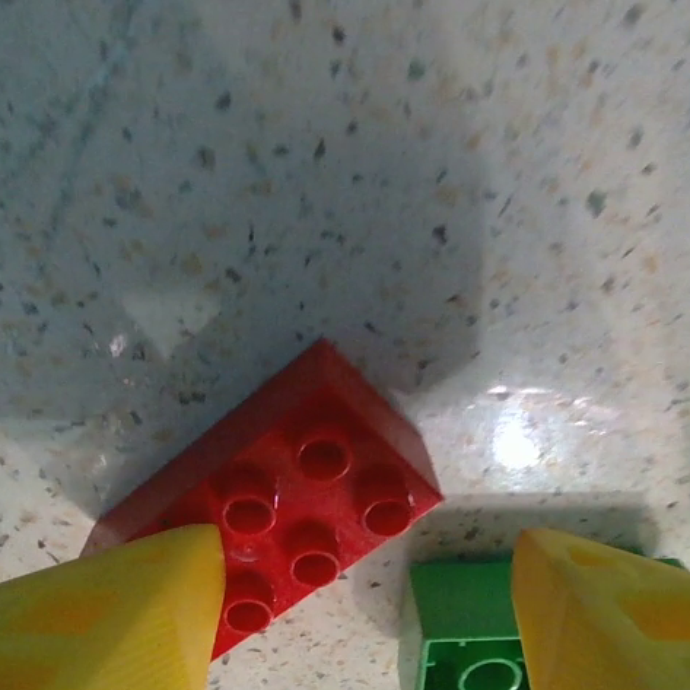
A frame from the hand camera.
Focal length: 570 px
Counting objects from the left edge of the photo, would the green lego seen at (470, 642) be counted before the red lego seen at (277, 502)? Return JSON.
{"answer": "no"}
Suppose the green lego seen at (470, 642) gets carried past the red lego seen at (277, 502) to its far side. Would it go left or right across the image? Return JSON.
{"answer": "left"}
